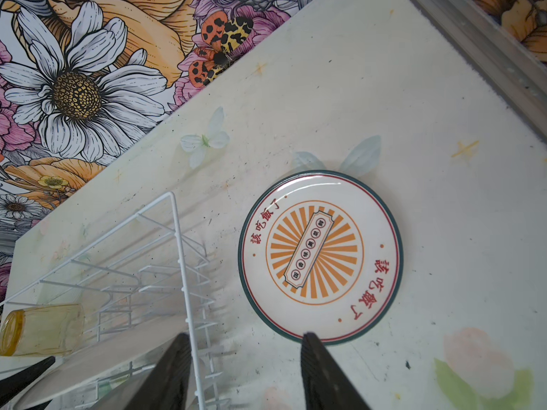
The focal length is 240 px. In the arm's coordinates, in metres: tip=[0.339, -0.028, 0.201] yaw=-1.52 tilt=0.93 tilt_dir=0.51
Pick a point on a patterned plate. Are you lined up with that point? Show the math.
Patterned plate: pixel (319, 257)
Spot straight below the gripper: (333, 316)
Error right in the image ≈ -0.009 m
Error up in the image ≈ 0.058 m
Image right, in the arm's axes = (cos(yaw), sin(yaw)) = (cos(-1.52), sin(-1.52)) = (0.051, -0.999)
Image up, in the arm's axes = (-sin(yaw), cos(yaw)) = (0.999, 0.051)
Move = error right × image right + error up × image up = -0.009 × (0.051, -0.999) + 0.058 × (0.999, 0.051) = (0.057, 0.012) m
Goal = tip + move = (0.339, -0.028) + (0.057, 0.012) = (0.396, -0.016) m
Length of the move = √(0.057² + 0.012²) = 0.058 m
Lined up (within 0.02 m)? 0.058 ≥ 0.02, so no
